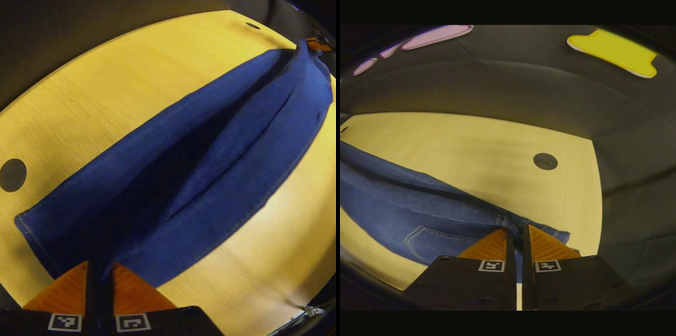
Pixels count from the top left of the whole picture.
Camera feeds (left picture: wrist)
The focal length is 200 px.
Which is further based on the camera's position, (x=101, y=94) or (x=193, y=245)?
(x=101, y=94)

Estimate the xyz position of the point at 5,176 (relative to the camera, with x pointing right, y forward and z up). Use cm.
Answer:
(-24.5, 22.4, -1.3)

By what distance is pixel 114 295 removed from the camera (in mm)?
86

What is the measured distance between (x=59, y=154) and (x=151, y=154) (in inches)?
5.22

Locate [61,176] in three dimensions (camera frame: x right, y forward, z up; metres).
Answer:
(-0.145, 0.238, -0.013)

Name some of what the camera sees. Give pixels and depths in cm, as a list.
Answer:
- pale yellow wood-grain tabletop (100, 113): 27.8 cm

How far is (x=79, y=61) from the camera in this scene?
0.304 metres

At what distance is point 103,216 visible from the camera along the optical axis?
22.6 centimetres

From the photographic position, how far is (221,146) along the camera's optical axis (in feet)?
0.893

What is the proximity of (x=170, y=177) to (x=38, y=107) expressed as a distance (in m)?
0.254

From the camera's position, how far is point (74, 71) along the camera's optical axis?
295mm

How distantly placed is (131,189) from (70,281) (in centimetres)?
15.8

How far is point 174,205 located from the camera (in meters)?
0.238

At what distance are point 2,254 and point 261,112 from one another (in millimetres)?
498

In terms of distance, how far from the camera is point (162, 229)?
0.224 meters

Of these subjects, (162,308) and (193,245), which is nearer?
(162,308)

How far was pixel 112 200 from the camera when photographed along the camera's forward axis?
0.771ft

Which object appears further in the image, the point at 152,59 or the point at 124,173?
the point at 152,59
